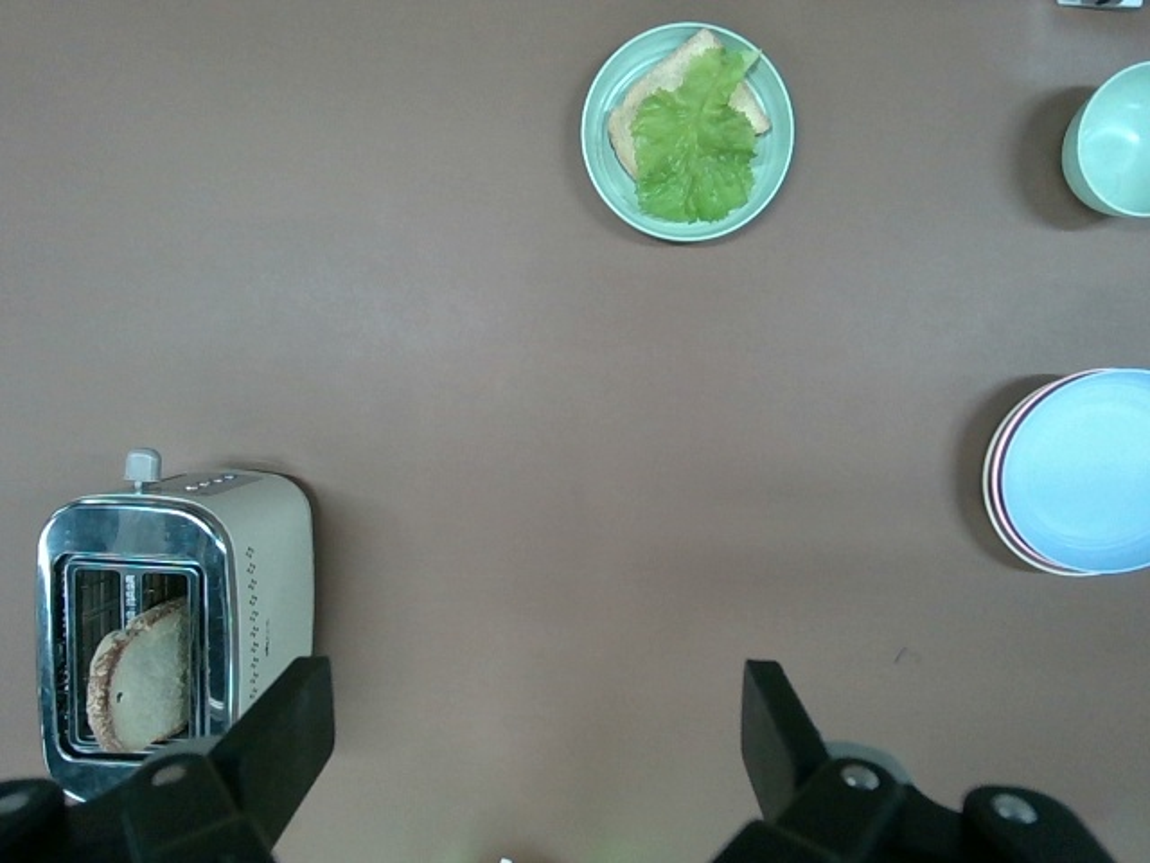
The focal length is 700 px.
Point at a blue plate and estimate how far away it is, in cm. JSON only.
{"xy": [1089, 473], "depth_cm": 68.4}
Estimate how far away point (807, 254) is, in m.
0.679
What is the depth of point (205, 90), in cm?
66.3
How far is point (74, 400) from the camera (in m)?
0.685
